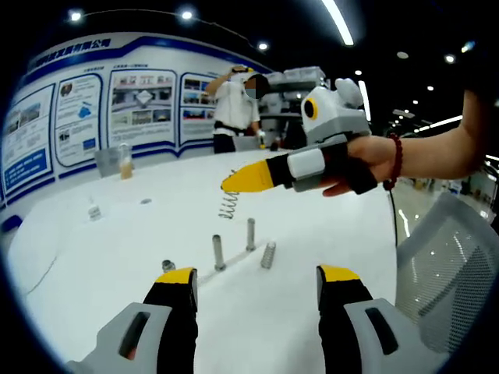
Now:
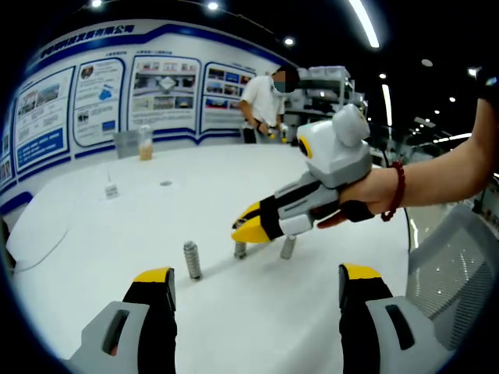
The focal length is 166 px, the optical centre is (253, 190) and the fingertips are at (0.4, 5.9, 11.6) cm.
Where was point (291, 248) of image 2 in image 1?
[271, 256]
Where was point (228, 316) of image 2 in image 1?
[214, 327]
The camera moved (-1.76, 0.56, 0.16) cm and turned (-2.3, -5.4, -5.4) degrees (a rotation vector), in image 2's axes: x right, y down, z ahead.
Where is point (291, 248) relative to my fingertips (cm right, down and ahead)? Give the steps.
Match in image 1: (271, 256)
Lens distortion: too large to triangulate
Estimated depth ≈ 23.7 cm
Right of the camera ≈ 5.8 cm
Down from the camera ≈ 8.8 cm
Offset = (right, down, depth) - fingertips = (5.8, 8.8, 23.7) - (0.4, 5.9, 11.6) = (5.4, 2.9, 12.1) cm
Would the fingertips close on that exact spot? no
